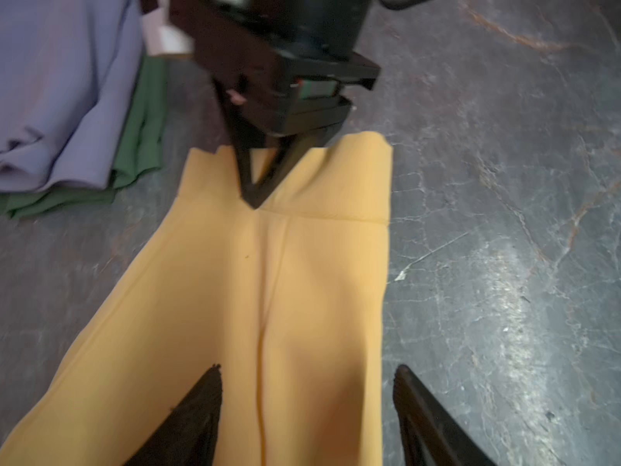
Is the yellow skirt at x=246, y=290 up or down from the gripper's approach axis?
down
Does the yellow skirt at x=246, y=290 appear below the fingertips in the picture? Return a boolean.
false
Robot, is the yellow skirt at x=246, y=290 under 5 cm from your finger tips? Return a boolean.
false
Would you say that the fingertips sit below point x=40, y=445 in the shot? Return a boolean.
false
